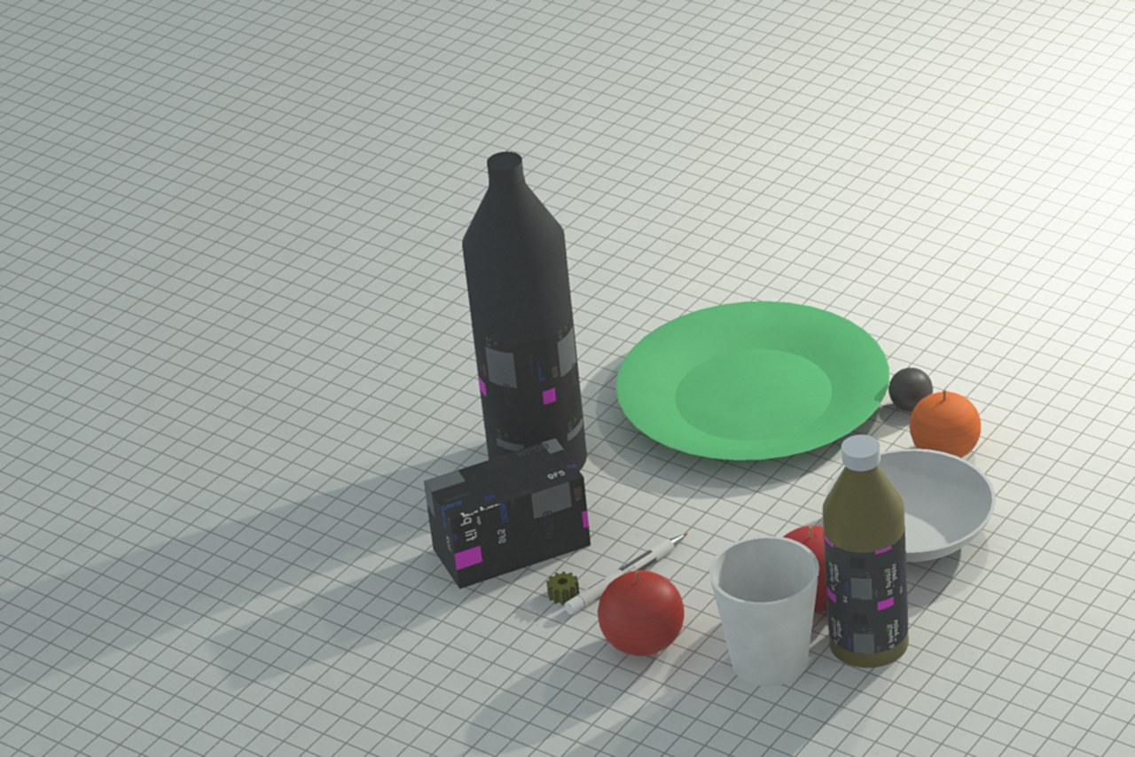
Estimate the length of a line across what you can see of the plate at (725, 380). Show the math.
True size ~ 24.6 cm
Edge pixels: (616, 385), (889, 375)
Apparent size = sqrt((889 - 616)**2 + (385 - 375)**2) = 273 px
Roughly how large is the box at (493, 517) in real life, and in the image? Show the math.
True size ~ 13.7 cm
Edge pixels: (432, 538), (584, 487)
Apparent size = sqrt((584 - 432)**2 + (538 - 487)**2) = 160 px
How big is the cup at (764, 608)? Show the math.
True size ~ 12.0 cm
Edge pixels: (764, 536), (764, 685)
Apparent size = 685 - 536 = 149 px
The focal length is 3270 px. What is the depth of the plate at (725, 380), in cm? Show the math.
Depth = focal length * true size / apparent size = 3270 * 24.6 / 273 = 294.7 cm
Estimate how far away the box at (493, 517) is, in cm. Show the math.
Depth = focal length * true size / apparent size = 3270 * 13.7 / 160 = 280.0 cm
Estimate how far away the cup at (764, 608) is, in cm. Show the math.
Depth = focal length * true size / apparent size = 3270 * 12.0 / 149 = 263.4 cm
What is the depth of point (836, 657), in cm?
265.4
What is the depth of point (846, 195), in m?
3.222
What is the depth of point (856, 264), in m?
3.121
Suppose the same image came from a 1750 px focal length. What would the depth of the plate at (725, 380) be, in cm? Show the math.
Depth = focal length * true size / apparent size = 1750 * 24.6 / 273 = 157.7 cm
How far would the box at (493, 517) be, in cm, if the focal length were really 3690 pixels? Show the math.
Depth = focal length * true size / apparent size = 3690 * 13.7 / 160 = 316.0 cm
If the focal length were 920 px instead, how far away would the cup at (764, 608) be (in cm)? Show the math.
Depth = focal length * true size / apparent size = 920 * 12.0 / 149 = 74.1 cm
